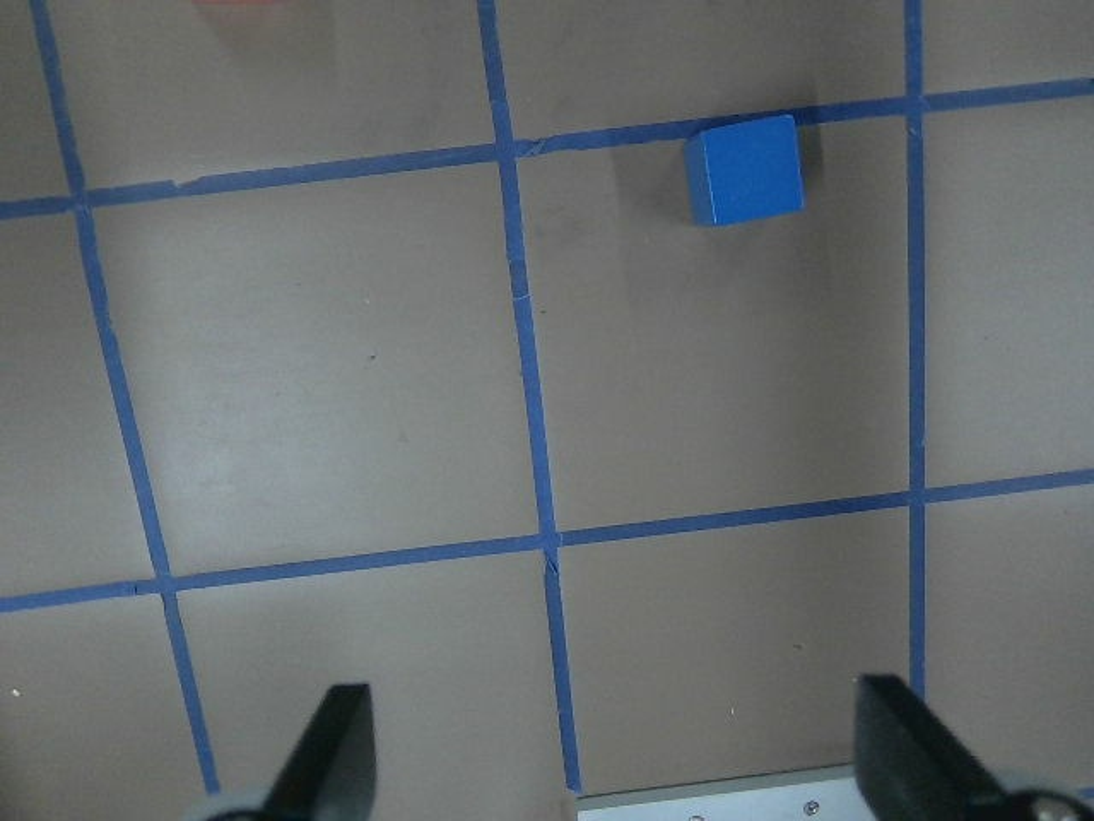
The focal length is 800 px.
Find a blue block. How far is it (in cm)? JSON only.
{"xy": [742, 166], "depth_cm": 41.4}
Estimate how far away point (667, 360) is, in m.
0.486
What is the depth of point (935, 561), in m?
0.521
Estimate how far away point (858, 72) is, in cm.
45.3
